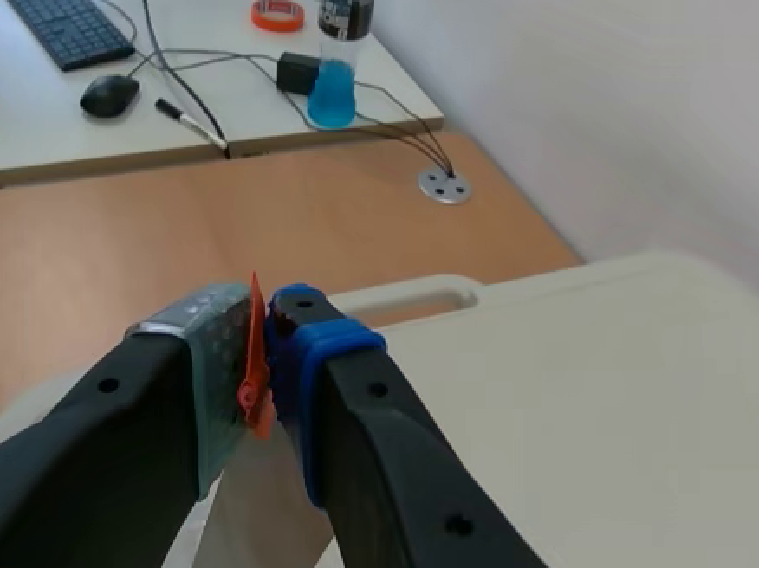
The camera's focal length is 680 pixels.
The span of the blue solution along its longest direction is 9.1 centimeters.
The blue solution measures 6.0 centimeters across.
In this image, the depth of the blue solution is roughly 94.8 centimeters.
Comparing how far the bottle and the keyboard are from the camera, the farther is the keyboard.
The vector from the keyboard at (78, 37) to the blue solution at (331, 106) has a length of 40.5 centimeters.
